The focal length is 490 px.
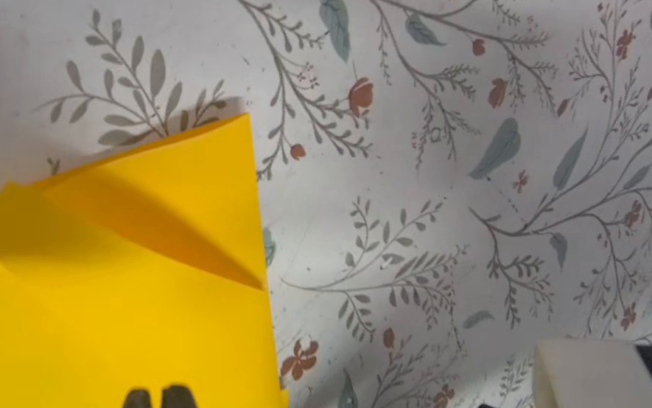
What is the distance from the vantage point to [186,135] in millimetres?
136

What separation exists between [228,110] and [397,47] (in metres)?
0.07

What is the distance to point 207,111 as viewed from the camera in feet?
0.46

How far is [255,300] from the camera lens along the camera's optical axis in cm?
17.2

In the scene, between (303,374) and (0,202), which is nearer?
(0,202)

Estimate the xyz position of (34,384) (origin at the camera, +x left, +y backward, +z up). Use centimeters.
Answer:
(7.8, -12.5, -4.7)

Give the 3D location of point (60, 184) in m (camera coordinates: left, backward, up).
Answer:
(0.066, -0.114, 0.004)

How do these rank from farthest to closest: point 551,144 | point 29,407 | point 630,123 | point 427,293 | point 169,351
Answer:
1. point 630,123
2. point 551,144
3. point 427,293
4. point 169,351
5. point 29,407

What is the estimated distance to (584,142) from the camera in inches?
11.66

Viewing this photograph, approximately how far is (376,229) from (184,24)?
0.11 m

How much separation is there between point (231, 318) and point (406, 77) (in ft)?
0.33

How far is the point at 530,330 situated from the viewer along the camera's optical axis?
0.32 m

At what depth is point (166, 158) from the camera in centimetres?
13.2

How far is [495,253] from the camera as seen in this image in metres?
0.27

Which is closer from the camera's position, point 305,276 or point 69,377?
point 69,377

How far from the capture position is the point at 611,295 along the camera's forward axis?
0.38 metres

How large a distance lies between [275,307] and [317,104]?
0.224 ft

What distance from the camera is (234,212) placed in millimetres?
155

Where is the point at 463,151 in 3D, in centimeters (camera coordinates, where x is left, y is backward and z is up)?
(-5.3, -23.1, 2.2)

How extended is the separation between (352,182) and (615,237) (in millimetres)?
221

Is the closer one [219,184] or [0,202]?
[0,202]

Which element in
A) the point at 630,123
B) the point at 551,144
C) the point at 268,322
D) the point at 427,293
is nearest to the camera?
the point at 268,322

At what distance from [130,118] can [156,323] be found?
0.189 ft
